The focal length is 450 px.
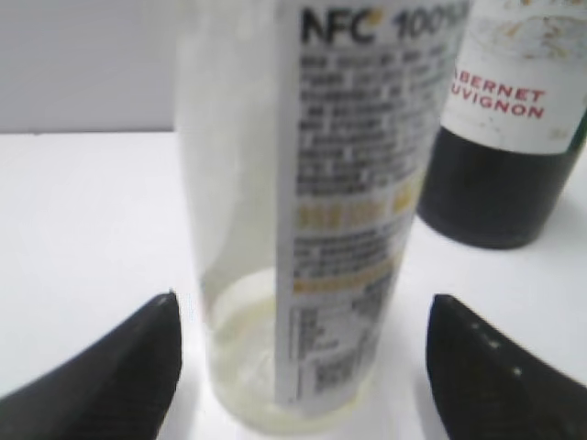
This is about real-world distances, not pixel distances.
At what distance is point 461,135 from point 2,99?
0.249 meters

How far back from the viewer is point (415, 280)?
7.07 inches

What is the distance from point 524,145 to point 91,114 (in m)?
0.234

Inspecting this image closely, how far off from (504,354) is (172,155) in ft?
0.674

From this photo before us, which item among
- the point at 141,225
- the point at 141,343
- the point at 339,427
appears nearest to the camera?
the point at 141,343

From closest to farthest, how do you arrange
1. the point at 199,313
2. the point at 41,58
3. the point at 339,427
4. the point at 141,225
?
the point at 339,427
the point at 199,313
the point at 141,225
the point at 41,58

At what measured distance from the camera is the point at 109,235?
19.6cm

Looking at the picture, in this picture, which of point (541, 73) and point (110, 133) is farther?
point (110, 133)

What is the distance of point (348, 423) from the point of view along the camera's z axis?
5.20 inches

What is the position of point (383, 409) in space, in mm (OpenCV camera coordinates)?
(26, 61, 136)

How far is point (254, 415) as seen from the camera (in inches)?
4.94

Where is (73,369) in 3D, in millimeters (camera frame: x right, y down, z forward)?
(-39, 29, 80)

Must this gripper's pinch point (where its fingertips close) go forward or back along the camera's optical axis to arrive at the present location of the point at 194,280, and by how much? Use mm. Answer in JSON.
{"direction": "forward", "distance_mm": 55}

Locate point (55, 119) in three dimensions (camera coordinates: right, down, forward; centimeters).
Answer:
(-14.4, -5.2, 27.1)

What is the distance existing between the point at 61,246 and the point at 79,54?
0.123m

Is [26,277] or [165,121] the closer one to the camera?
[26,277]

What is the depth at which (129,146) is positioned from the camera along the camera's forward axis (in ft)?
0.848

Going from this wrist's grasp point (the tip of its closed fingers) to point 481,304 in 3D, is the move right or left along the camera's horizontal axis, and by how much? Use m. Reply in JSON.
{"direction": "right", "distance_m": 0.068}

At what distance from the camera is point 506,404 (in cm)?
7.9

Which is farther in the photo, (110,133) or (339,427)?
(110,133)

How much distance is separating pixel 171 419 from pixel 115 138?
181 mm

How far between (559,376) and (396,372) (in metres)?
0.071

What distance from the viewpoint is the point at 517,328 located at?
0.532 ft

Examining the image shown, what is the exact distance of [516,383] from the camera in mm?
77

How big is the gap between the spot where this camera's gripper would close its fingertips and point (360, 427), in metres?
0.037

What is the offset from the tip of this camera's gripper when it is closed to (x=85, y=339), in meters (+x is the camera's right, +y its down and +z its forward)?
(-0.073, 0.012, 0.032)

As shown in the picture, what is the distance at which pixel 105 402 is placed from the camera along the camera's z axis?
0.253ft
